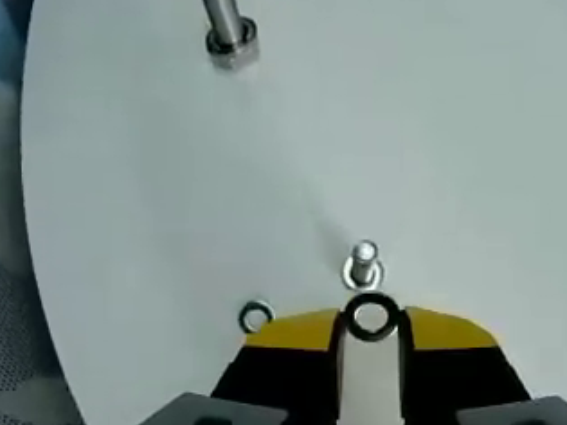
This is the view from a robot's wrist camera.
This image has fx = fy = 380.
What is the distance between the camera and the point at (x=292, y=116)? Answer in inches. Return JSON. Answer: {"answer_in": 8.8}
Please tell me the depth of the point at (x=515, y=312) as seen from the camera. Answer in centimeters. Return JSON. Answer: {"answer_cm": 16.7}
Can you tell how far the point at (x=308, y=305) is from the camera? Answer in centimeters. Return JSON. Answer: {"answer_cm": 18.8}
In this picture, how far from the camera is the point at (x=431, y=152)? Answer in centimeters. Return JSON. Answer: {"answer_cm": 20.2}
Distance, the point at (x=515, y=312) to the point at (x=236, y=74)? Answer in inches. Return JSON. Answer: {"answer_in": 8.8}
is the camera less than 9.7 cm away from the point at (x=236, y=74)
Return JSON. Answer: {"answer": false}
